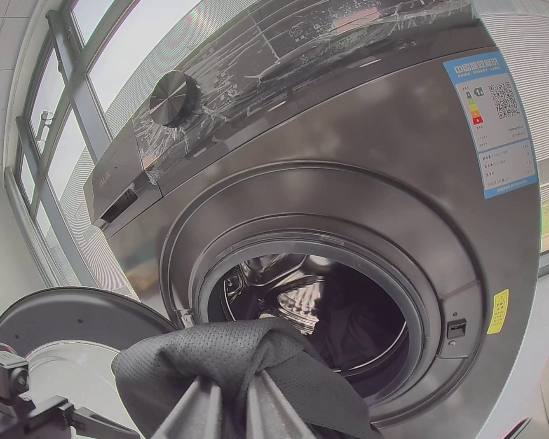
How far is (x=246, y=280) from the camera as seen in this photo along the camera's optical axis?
63.4 cm

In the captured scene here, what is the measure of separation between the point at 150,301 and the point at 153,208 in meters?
0.201

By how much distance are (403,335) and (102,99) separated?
1.819 meters

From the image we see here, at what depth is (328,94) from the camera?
163mm

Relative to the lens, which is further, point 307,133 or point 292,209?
point 292,209

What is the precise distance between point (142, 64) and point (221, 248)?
1275 mm

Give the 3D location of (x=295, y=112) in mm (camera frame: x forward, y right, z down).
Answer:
(174, 20, -89)

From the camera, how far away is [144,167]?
230mm

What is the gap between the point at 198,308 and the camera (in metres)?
0.298

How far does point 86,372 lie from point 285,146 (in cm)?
40.5

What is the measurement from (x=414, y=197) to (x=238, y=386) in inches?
7.28

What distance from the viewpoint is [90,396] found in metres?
0.171

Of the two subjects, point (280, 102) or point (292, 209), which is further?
point (292, 209)

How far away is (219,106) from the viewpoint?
183 mm

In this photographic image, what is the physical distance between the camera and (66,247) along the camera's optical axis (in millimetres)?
1636

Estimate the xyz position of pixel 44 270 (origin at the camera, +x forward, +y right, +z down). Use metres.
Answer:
(2.017, -3.457, 0.659)

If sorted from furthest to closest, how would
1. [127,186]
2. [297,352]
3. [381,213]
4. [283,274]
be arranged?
[283,274], [127,186], [381,213], [297,352]

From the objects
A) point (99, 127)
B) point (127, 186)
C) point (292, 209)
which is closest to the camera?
point (292, 209)

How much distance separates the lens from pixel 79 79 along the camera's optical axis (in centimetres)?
99.2

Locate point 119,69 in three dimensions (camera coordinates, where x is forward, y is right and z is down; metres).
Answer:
(0.959, -0.871, -0.970)

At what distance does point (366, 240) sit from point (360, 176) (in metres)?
0.060

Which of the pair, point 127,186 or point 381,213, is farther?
point 127,186

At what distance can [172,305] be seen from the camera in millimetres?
322
